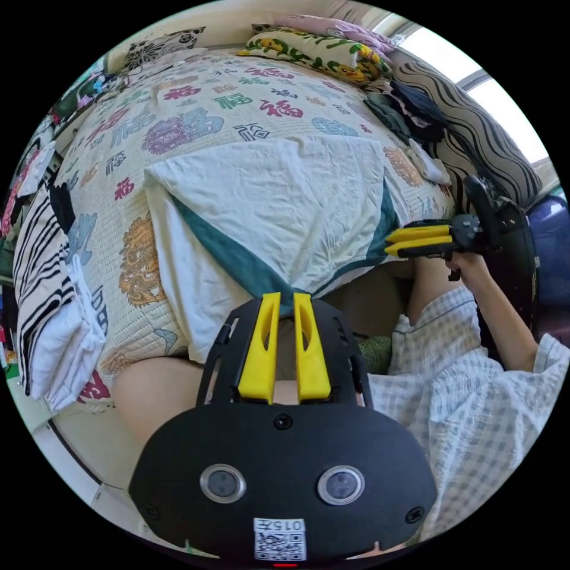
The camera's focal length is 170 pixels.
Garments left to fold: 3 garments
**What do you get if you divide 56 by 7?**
8

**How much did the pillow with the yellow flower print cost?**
I can't tell its price from a photo.

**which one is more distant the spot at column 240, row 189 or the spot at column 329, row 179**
My answer is the spot at column 329, row 179.

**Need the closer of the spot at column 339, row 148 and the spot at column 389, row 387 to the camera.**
The spot at column 389, row 387 is closest.

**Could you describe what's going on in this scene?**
A person in a checkered outfit is sitting by a bed and using black grippers with yellow jaws. A white garment with dark green parts is spread out on the patterned bedspread in front of them. More clothes and pillows lie around the edges of the bed, and light comes in through a window.

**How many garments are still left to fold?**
There are 3 garments left to fold.

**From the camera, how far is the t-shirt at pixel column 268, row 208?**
I'd estimate 260 mm.

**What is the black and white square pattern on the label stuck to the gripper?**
A QR code

